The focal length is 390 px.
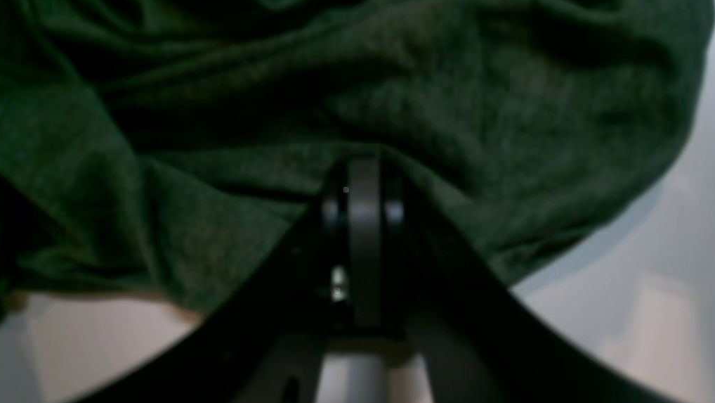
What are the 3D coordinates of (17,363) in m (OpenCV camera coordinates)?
(-0.134, 0.064, 0.154)

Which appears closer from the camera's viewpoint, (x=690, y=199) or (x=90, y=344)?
(x=690, y=199)

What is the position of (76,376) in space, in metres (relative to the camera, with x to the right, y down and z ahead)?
(-0.107, 0.067, 0.148)

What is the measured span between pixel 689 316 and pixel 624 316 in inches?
0.63

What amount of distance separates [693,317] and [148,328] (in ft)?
0.571

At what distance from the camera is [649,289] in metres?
0.104

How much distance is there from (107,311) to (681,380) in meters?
0.189

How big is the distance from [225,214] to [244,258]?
14 millimetres

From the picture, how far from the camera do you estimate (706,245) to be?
0.100m

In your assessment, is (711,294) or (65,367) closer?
(711,294)

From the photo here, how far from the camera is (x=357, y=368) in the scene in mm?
128

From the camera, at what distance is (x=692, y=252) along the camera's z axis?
101 mm

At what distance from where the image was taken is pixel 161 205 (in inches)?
4.70

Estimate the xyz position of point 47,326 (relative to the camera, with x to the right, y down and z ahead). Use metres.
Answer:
(-0.119, 0.048, 0.151)

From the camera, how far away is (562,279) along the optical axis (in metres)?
0.111

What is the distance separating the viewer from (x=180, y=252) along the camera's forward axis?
0.118m

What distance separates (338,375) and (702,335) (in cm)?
10.9

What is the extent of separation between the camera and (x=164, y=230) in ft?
0.390

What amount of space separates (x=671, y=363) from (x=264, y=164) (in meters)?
0.131

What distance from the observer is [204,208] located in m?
0.118
